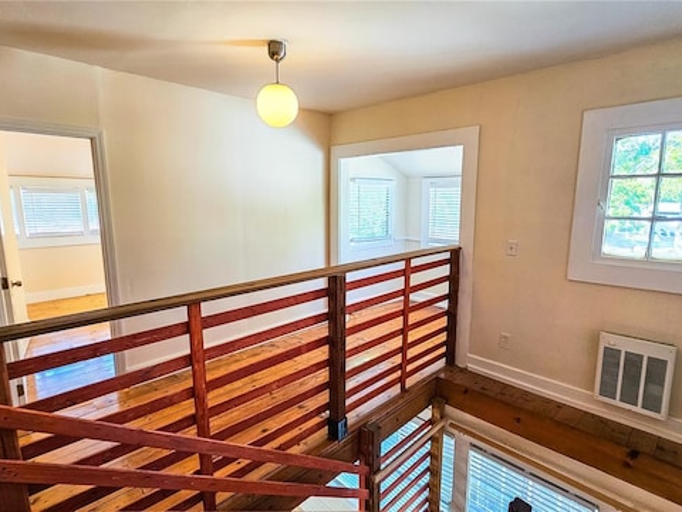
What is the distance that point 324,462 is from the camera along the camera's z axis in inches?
78.1

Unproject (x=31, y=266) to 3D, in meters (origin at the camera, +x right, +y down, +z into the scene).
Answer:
(-4.60, 0.16, 5.28)

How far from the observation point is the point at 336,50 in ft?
7.20

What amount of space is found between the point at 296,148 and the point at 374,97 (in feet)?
3.18

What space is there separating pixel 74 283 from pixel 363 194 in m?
4.83

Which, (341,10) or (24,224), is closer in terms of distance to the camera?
(341,10)

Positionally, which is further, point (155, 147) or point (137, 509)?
point (155, 147)

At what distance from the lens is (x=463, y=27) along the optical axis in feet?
6.21

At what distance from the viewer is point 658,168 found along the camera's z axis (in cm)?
216

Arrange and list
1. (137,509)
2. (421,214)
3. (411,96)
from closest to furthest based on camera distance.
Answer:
(137,509) → (411,96) → (421,214)

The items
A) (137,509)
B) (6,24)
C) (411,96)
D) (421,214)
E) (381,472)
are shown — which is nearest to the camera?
(137,509)

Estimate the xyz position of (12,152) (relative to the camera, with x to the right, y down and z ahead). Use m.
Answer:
(-4.51, -1.41, 4.87)

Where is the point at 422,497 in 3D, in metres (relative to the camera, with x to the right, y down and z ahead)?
(0.76, 2.25, 3.35)

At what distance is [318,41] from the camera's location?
2063 mm

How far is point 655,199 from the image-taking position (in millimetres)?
2179

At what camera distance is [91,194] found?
5.82 meters

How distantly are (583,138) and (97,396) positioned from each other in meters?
3.03

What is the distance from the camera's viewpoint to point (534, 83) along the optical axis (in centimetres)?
256

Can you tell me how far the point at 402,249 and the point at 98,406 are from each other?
3.94 m

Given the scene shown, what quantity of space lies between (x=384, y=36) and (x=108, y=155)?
81.9 inches

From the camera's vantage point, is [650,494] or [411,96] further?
[411,96]

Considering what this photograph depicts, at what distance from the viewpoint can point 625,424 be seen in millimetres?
2376

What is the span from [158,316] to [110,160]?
1.26 meters
